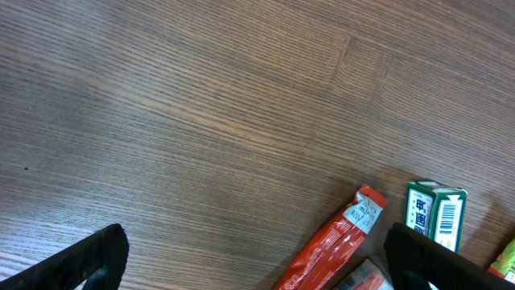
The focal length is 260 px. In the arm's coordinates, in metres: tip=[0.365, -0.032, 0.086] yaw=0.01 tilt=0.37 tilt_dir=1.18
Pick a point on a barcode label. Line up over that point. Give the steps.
Barcode label: pixel (449, 209)
Spot straight below the gripper: (237, 175)
Offset right in the image ≈ 0.150 m
Offset up in the image ≈ -0.022 m
Image right, in the arm's axes = (cos(yaw), sin(yaw)) = (cos(0.01), sin(0.01)) = (1.000, 0.010)
Image up, in the arm's axes = (-sin(yaw), cos(yaw)) = (-0.010, 1.000)
Move = offset right * image right + offset up * image up = 0.150 * (1.000, 0.010) + (-0.022) * (-0.010, 1.000) = (0.150, -0.020) m
Target = tip + move = (0.365, -0.032) + (0.150, -0.020) = (0.515, -0.052) m
Distance to move = sqrt(0.150^2 + (-0.020)^2) = 0.151 m
Lined up before moving (within 0.02 m)? 0.151 >= 0.02, so no
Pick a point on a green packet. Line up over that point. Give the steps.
Green packet: pixel (435, 200)
Spot straight below the gripper: (237, 175)
Offset right in the image ≈ 0.140 m
Offset up in the image ≈ -0.015 m
Image right, in the arm's axes = (cos(yaw), sin(yaw)) = (cos(0.01), sin(0.01)) = (1.000, 0.010)
Image up, in the arm's axes = (-sin(yaw), cos(yaw)) = (-0.010, 1.000)
Move = offset right * image right + offset up * image up = 0.140 * (1.000, 0.010) + (-0.015) * (-0.010, 1.000) = (0.140, -0.014) m
Target = tip + move = (0.365, -0.032) + (0.140, -0.014) = (0.505, -0.046) m
Distance to move = sqrt(0.140^2 + (-0.014)^2) = 0.141 m
Lined up before moving (within 0.02 m)? 0.141 >= 0.02, so no
